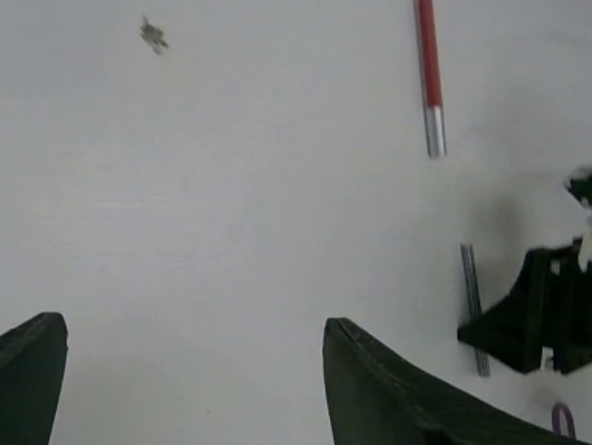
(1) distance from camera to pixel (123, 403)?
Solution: It's about 356mm away.
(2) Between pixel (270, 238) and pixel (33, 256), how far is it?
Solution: That's roughly 164mm.
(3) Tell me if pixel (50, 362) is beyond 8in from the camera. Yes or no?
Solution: No
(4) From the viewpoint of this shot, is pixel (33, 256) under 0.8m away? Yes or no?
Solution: Yes
